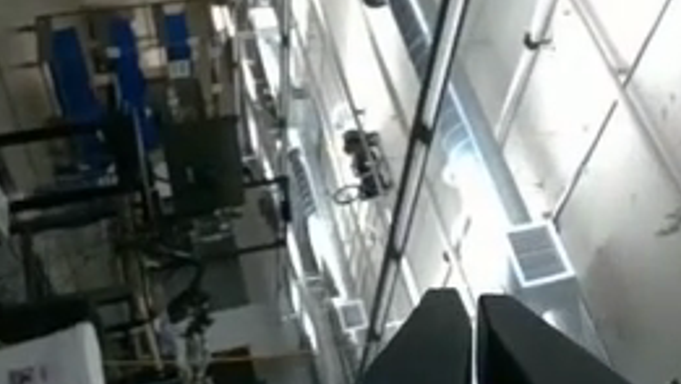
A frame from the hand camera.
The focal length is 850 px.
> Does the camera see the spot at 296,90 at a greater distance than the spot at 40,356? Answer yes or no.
yes
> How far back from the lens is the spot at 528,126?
4.81m
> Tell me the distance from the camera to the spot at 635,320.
4.12m
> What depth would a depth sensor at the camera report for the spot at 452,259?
5.32m
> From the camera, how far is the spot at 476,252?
4.96m
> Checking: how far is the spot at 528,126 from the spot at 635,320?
1.28m
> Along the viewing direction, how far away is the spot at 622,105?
3.88m
